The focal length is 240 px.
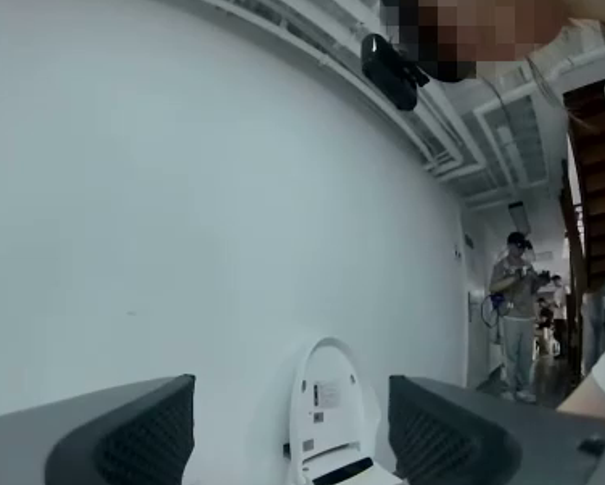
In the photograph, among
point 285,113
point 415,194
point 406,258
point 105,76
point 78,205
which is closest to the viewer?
point 78,205

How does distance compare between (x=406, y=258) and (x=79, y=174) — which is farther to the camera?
(x=406, y=258)

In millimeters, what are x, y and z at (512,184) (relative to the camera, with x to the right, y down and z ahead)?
(2304, -674, 2202)

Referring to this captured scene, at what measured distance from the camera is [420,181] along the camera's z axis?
1.97m

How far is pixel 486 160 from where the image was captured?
2.07 m

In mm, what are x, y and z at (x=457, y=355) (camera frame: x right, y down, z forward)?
(1397, 980, 1833)

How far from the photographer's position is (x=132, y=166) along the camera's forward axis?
66.8 cm

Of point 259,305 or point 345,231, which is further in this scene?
point 345,231

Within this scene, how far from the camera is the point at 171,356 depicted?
2.017 ft

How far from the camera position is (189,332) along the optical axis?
666 millimetres

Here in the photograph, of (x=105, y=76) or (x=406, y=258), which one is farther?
(x=406, y=258)

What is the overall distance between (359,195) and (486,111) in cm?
132.5

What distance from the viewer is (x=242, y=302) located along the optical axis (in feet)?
2.61

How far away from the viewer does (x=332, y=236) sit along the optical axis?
44.80 inches

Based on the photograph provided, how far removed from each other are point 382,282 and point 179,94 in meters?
1.32

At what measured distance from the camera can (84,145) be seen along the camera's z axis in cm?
58.0

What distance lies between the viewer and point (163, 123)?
0.76m

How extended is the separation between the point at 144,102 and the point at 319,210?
84.2 centimetres

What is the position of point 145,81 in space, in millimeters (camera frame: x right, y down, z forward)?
(-585, -626, 741)

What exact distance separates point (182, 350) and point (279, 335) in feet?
1.14

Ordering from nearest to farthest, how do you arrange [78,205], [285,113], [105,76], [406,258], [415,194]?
[78,205], [105,76], [285,113], [406,258], [415,194]

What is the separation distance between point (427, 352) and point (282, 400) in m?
1.18

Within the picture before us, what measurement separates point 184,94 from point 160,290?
29.81 inches
